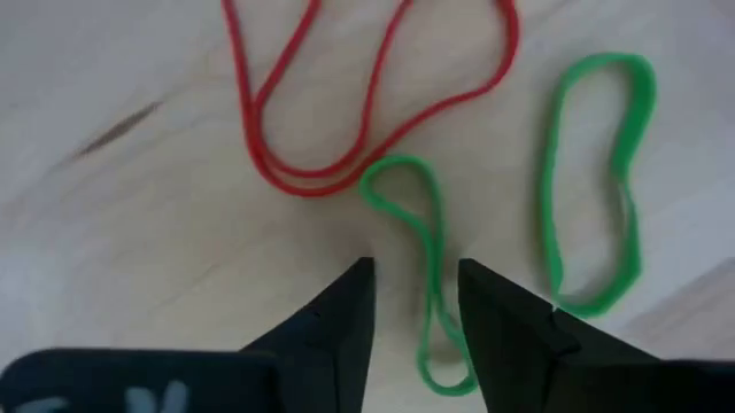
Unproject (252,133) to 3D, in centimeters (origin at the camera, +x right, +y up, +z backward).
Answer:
(-2.9, 1.9, -9.0)

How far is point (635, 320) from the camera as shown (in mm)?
110

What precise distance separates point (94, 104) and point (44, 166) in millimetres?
21

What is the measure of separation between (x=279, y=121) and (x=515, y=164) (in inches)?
2.37

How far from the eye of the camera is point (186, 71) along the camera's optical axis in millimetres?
86

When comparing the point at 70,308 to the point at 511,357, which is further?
the point at 70,308

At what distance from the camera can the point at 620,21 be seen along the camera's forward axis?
87 mm

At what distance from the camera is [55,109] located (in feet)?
0.283

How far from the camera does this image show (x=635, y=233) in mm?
101

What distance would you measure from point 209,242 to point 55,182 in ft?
0.129

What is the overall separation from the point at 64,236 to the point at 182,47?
0.058m

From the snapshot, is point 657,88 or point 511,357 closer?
point 511,357

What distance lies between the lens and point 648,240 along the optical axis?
0.103 meters

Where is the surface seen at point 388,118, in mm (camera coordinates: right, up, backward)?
(4, 22, -91)

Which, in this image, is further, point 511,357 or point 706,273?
point 706,273

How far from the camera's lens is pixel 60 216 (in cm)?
9.3

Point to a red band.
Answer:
(368, 103)

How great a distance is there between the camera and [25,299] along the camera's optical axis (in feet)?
0.324
